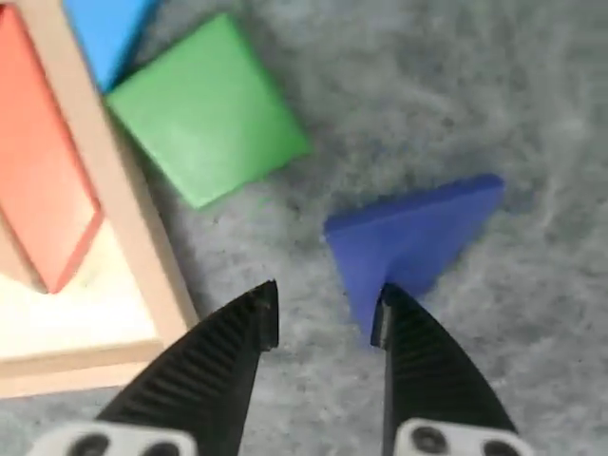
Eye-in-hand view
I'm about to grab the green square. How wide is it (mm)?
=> Somewhere near 36 mm.
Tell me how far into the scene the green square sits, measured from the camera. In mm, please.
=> About 101 mm from the camera.
